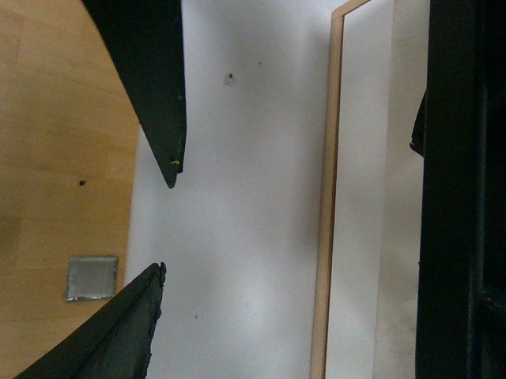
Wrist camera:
Question: For the fingertips to meet the black handle at pixel [458, 238], what sideways, vertical and forward/back shift is required (centimetres)? Roughly is fine. Return JSON. Count right and up and forward as positive.
Answer: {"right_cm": 4, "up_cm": 2, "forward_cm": -1}

